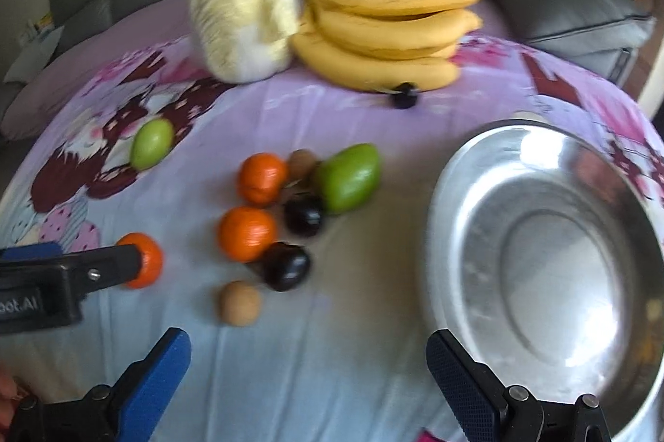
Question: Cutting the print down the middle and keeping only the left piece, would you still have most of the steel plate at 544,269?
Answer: no

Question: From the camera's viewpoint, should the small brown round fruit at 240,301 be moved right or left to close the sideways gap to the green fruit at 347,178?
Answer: right

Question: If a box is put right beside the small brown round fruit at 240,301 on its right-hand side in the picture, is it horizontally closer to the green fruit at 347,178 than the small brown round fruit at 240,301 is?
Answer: yes

